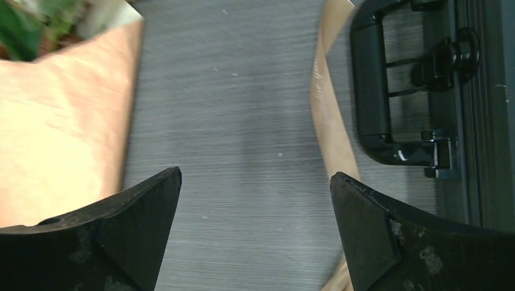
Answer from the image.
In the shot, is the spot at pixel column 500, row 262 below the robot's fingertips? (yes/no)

Yes.

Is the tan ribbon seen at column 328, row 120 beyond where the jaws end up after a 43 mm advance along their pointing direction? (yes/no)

Yes.

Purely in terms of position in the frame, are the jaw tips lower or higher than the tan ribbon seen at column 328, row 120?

Lower.

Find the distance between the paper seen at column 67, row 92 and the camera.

251 mm.

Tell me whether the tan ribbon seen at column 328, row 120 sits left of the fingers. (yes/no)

No.

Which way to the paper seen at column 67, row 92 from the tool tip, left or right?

Left.

